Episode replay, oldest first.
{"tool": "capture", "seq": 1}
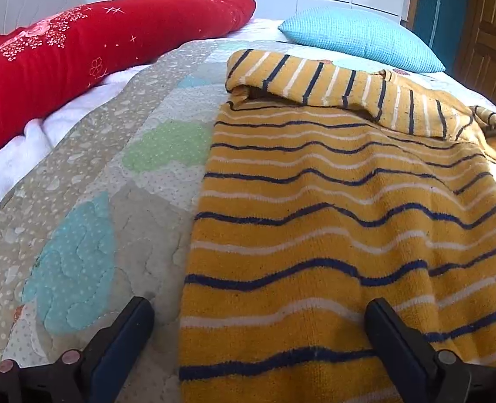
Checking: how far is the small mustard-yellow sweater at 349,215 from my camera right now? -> about 138 millimeters
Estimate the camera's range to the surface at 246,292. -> about 104 millimeters
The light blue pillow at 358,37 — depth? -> about 511 millimeters
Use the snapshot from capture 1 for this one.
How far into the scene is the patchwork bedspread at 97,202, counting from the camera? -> about 159 millimeters
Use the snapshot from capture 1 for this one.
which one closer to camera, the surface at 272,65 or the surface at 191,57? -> the surface at 272,65
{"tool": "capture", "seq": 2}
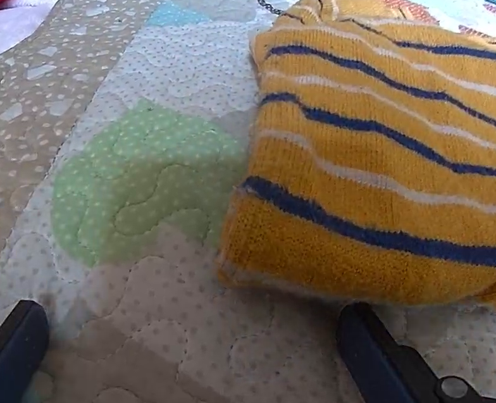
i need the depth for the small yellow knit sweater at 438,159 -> about 121 millimeters
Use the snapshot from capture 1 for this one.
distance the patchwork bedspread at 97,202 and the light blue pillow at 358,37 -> about 641 millimeters
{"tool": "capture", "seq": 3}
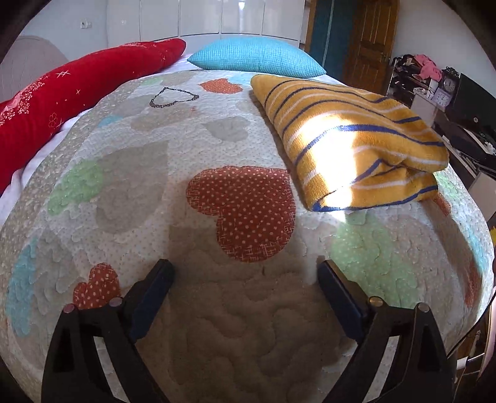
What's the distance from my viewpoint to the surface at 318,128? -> about 133 millimeters
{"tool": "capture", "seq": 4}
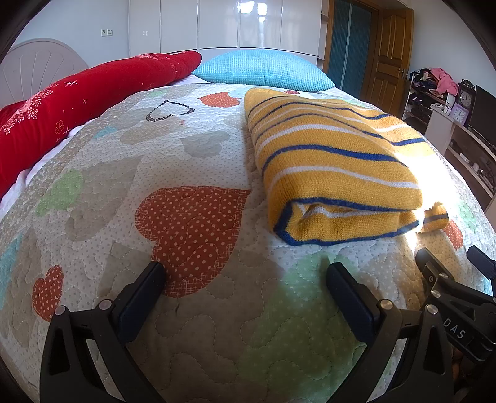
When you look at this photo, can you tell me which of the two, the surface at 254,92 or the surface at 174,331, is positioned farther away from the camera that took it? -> the surface at 254,92
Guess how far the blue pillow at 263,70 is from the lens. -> about 454 millimeters
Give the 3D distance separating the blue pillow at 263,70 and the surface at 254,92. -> about 300 millimeters
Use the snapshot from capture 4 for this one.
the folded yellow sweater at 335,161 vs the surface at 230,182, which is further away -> the surface at 230,182
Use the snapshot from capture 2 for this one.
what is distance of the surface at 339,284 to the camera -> about 91 millimeters
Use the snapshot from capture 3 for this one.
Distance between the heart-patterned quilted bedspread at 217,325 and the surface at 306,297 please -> about 52 millimeters
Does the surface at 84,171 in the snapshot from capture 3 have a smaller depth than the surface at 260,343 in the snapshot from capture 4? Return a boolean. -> false
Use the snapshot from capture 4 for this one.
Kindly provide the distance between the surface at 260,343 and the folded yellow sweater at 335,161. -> about 103 millimeters
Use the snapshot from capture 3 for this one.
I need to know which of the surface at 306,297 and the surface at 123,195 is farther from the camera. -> the surface at 123,195
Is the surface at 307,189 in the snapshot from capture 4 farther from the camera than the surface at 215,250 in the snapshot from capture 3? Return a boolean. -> false
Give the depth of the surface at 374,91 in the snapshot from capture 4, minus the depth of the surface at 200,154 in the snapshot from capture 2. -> 1807 millimeters
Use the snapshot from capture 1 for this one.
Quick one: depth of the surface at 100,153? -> about 209 millimeters
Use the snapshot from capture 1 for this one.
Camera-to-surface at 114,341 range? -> about 71 millimeters
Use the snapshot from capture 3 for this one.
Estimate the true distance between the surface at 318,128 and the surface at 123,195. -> about 174 millimeters
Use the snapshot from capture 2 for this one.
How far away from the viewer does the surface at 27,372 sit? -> about 79 millimeters
